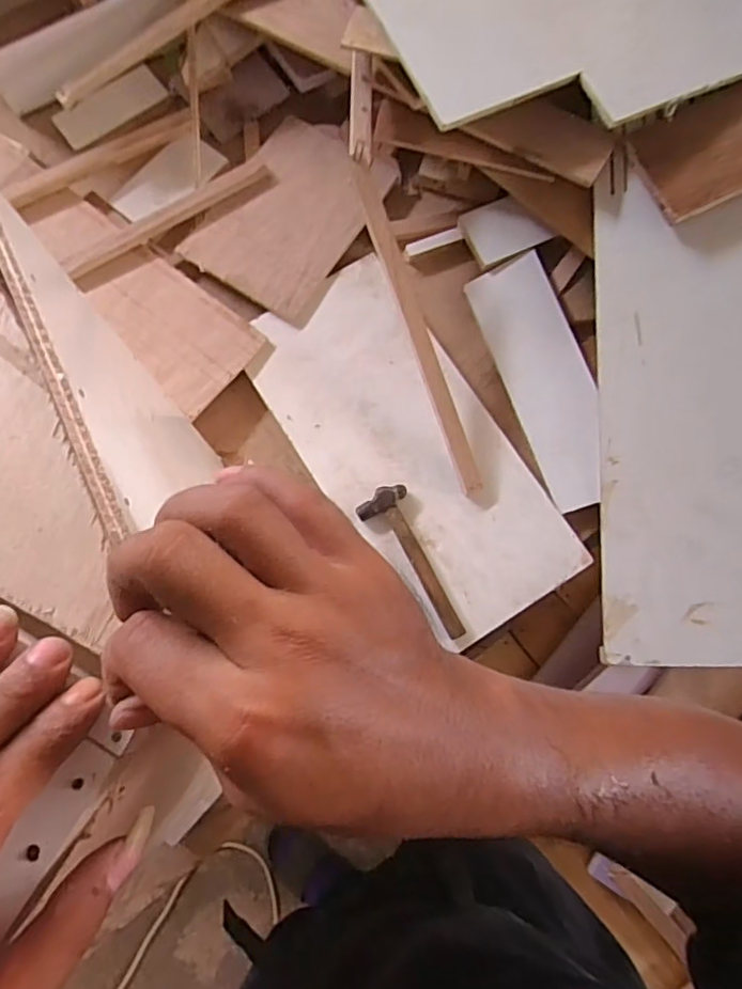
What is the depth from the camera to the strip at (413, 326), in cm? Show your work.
Edge pixels: (356, 161), (476, 494)
True size parallel to the image plane: about 40.6 cm
Size in the image = sqrt((476 - 356)^2 + (494 - 161)^2) = 354 px
Focal length: about 610 px
Depth = focal length * true size / size in the image = 610 * 40.6 / 354 = 70.0 cm
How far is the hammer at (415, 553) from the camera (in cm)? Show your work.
Edge pixels: (387, 485), (453, 640)
True size parallel to the image plane: about 19.4 cm
Size in the image = sqrt((453 - 387)^2 + (640 - 485)^2) = 168 px
Depth = focal length * true size / size in the image = 610 * 19.4 / 168 = 70.4 cm
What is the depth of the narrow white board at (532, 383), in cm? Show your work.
Edge pixels: (498, 268), (597, 503)
True size parallel to the image plane: about 31.3 cm
Size in the image = sqrt((597 - 498)^2 + (503 - 268)^2) = 255 px
Depth = focal length * true size / size in the image = 610 * 31.3 / 255 = 74.9 cm
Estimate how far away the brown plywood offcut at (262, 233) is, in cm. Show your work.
Edge pixels: (331, 129), (234, 290)
True size parallel to the image plane: about 24.5 cm
Size in the image = sqrt((331 - 234)^2 + (290 - 129)^2) = 188 px
Depth = focal length * true size / size in the image = 610 * 24.5 / 188 = 79.5 cm
